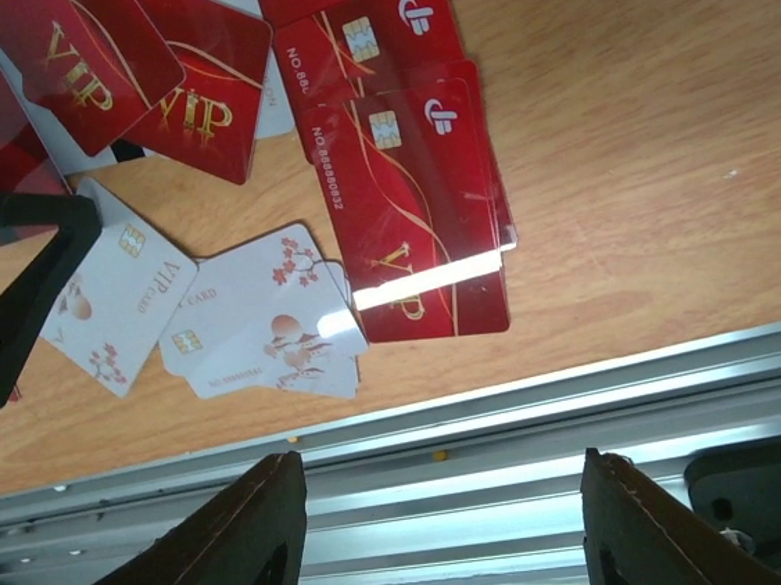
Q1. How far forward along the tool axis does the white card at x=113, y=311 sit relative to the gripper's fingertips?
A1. 4.9 inches

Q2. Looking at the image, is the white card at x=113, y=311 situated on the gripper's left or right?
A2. left

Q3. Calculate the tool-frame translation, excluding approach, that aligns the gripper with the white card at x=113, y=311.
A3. 5.4 inches to the left, 1.3 inches down

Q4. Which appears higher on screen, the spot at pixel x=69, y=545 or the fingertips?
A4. the fingertips

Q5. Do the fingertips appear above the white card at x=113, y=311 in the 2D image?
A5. no

